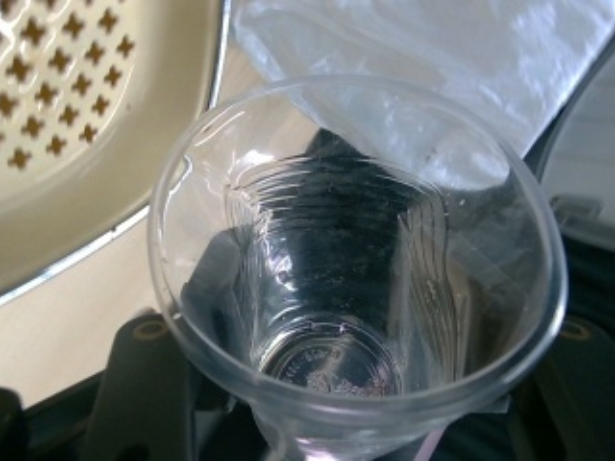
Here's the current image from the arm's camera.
Prompt: what is distance of the colander at x=35, y=145 to the camera
Response: 5.3 in.

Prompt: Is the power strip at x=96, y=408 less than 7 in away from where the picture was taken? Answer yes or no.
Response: No power strip visible.

